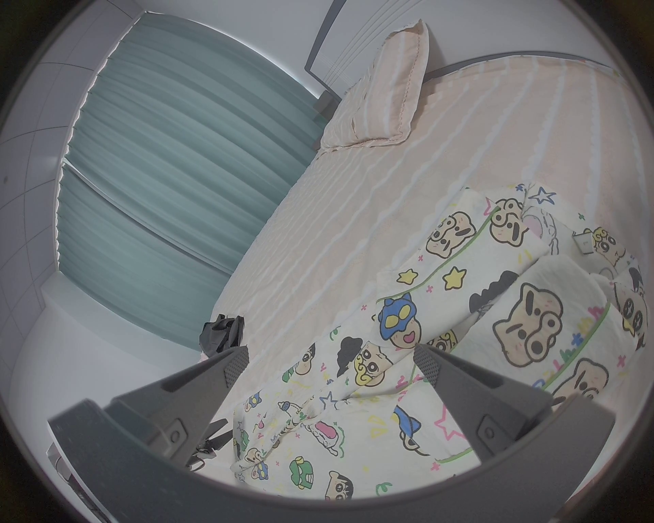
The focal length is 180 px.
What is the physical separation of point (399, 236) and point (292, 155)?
1.415 metres

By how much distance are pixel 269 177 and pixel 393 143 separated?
1231 millimetres

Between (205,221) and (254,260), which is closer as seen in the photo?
(254,260)

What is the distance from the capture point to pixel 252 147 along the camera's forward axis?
1.181 meters

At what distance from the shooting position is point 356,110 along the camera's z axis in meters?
0.464

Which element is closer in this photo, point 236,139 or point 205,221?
point 236,139

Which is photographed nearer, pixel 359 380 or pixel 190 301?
pixel 359 380

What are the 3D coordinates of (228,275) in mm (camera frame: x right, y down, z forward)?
(-991, 144, 1627)

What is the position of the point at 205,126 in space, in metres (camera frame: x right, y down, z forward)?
(-0.933, -1.035, 0.972)

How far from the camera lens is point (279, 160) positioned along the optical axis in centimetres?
128.8

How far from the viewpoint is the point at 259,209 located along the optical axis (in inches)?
56.43

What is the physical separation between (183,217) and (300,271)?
60.16 inches

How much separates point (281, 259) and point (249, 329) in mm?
232

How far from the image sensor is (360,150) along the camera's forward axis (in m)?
0.485

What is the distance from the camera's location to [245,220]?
144.2 centimetres

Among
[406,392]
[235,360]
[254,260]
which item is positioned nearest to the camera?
[235,360]

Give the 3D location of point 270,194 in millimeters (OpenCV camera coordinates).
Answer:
(-475, -568, 1399)

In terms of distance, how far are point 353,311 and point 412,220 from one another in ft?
0.475

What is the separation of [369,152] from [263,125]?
1198 mm

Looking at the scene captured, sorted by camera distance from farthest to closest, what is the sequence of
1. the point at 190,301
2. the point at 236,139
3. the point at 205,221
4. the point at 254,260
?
the point at 190,301, the point at 205,221, the point at 236,139, the point at 254,260

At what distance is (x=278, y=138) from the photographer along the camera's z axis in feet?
3.962

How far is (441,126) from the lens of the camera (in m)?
0.258

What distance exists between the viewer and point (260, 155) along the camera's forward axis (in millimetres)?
1228
